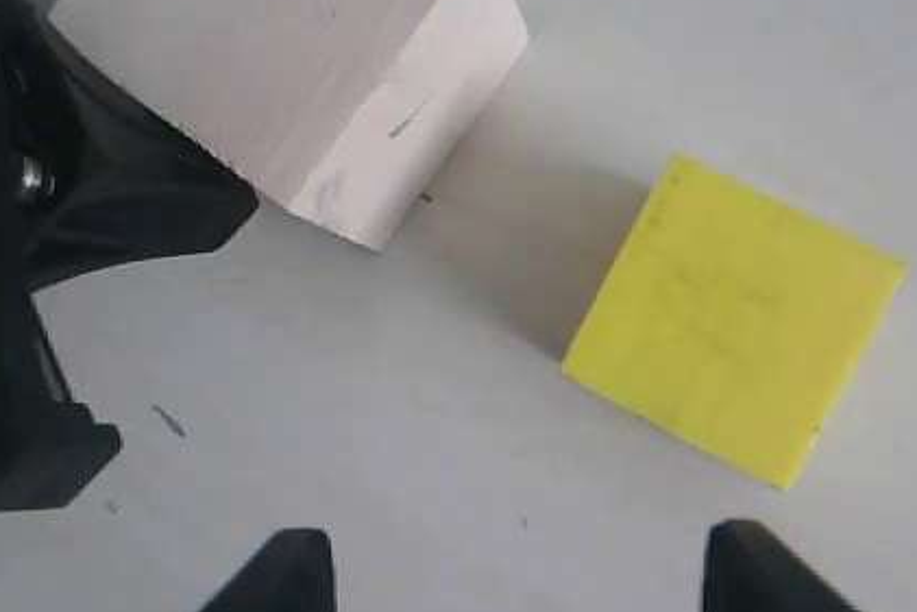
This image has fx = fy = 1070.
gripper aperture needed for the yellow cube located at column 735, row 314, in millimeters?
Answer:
Around 59 millimeters across.
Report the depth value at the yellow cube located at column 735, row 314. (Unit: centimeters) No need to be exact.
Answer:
Its depth is about 25 centimeters.
